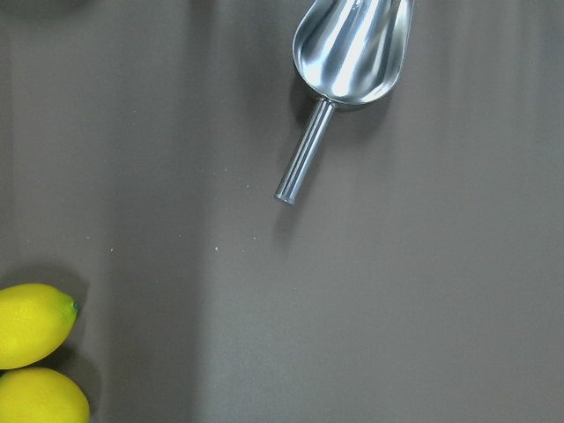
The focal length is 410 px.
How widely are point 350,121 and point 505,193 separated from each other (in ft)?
0.558

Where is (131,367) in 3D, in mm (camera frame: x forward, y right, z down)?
(388, -144, 149)

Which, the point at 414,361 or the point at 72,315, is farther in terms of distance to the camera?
the point at 414,361

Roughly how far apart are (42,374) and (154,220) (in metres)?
0.160

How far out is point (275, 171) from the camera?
0.392 meters

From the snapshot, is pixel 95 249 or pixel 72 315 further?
pixel 95 249

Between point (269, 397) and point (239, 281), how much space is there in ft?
0.383

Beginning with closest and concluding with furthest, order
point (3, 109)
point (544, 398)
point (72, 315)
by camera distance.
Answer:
point (72, 315) < point (3, 109) < point (544, 398)

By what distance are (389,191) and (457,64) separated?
142 mm

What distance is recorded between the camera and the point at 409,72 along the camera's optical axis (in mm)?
397

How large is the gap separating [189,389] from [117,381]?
69 mm

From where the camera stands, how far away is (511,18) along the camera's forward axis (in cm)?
40.2

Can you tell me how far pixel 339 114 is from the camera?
1.295 ft

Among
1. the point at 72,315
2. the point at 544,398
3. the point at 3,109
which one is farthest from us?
the point at 544,398

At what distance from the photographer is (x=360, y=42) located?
37.6 centimetres

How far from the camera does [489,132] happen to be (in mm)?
402

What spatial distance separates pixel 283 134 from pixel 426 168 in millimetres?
144

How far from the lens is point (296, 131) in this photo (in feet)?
1.289

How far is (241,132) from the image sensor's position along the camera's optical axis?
1.281 feet

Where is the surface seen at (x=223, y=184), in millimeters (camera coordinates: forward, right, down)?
(390, -57, -24)

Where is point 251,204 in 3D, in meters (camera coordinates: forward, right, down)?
(0.391, -0.030, -0.005)

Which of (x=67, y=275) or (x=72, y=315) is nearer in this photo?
(x=72, y=315)

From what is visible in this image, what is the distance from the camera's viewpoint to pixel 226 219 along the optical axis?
390 mm
